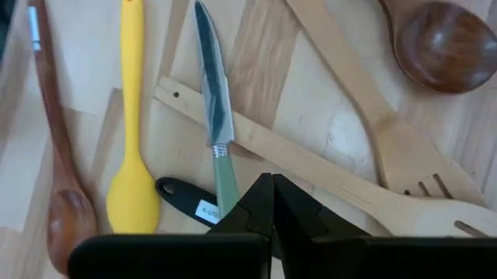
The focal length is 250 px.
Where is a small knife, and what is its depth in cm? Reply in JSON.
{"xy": [215, 123], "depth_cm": 18.5}
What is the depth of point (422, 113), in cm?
18.7
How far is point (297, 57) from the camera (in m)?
0.19
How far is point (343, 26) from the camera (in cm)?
19.1
